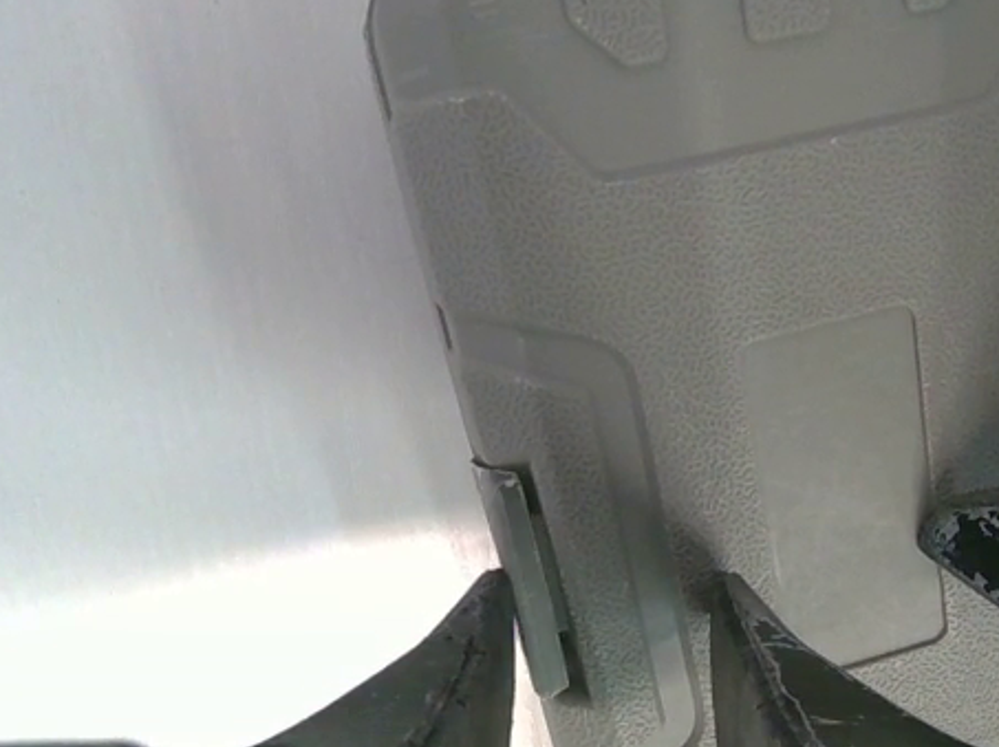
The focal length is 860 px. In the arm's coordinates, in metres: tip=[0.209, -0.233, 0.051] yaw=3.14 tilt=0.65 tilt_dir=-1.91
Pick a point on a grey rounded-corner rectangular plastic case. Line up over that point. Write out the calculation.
Grey rounded-corner rectangular plastic case: pixel (766, 223)
Spot straight below the gripper: (615, 598)
Offset right in the image ≈ 0.023 m
Offset up in the image ≈ 0.062 m
Image right, in the arm's axes = (cos(yaw), sin(yaw)) = (cos(3.14), sin(3.14)) = (-1.000, 0.002)
Image up, in the arm's axes = (-sin(yaw), cos(yaw)) = (-0.002, -1.000)
Move = offset right * image right + offset up * image up = 0.023 * (-1.000, 0.002) + 0.062 * (-0.002, -1.000) = (-0.023, -0.062) m
Goal = tip + move = (0.209, -0.233) + (-0.023, -0.062) = (0.186, -0.295) m
Distance to move = sqrt((-0.023)^2 + (-0.062)^2) = 0.066 m
Already lined up (within 0.02 m)? 0.066 >= 0.02, so no
